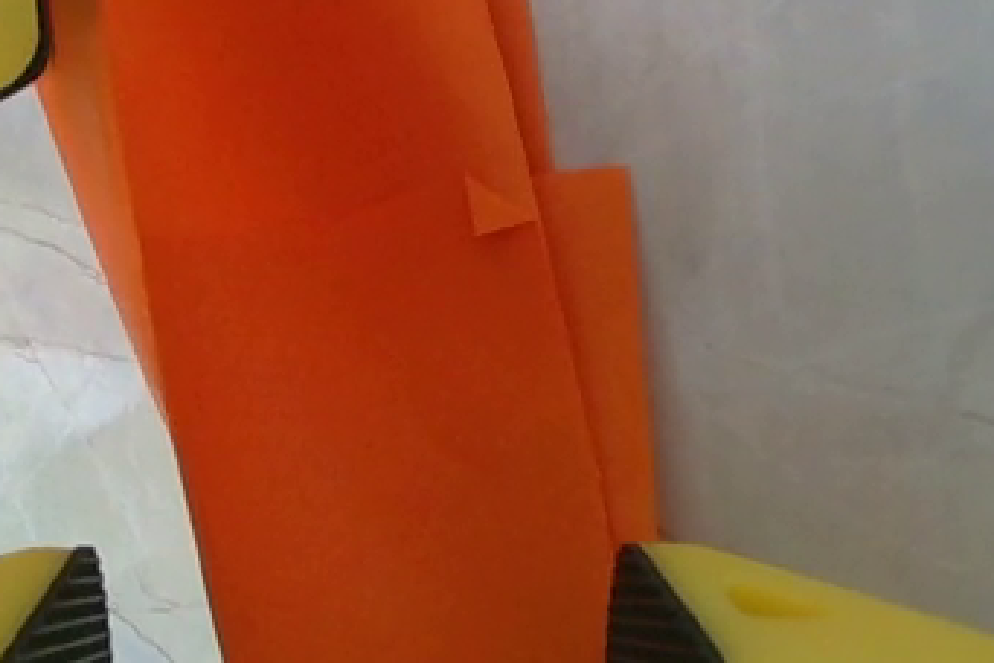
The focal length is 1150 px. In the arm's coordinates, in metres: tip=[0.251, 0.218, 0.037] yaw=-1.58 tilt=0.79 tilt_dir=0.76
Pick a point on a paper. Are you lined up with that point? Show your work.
Paper: at (382, 306)
Where the gripper would land if it went straight down: (504, 539)
Error right in the image ≈ -0.013 m
Error up in the image ≈ 0.023 m
Image right, in the arm's axes = (cos(yaw), sin(yaw)) = (cos(-1.58), sin(-1.58)) = (-0.009, -1.000)
Image up, in the arm's axes = (-sin(yaw), cos(yaw)) = (1.000, -0.009)
Move = error right × image right + error up × image up = -0.013 × (-0.009, -1.000) + 0.023 × (1.000, -0.009) = (0.023, 0.013) m
Goal = tip + move = (0.251, 0.218) + (0.023, 0.013) = (0.274, 0.231) m
Distance to move = √(0.023² + 0.013²) = 0.026 m
Lined up (within 0.02 m)? 0.026 ≥ 0.02, so no
